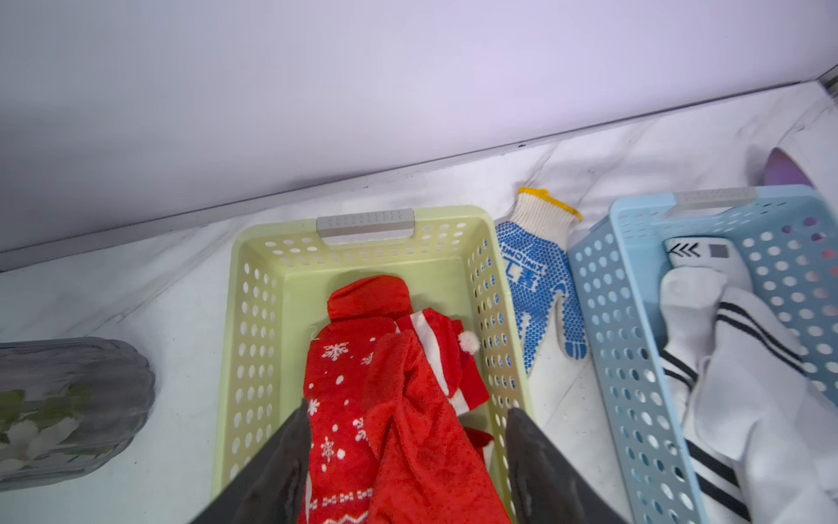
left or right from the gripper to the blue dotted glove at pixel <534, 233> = Right.
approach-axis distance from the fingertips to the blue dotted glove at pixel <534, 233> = 0.24 m.
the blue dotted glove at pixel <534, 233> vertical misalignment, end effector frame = 0.04 m down.
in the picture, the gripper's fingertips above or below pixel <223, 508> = Above.
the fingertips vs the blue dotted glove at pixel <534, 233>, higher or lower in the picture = Lower.
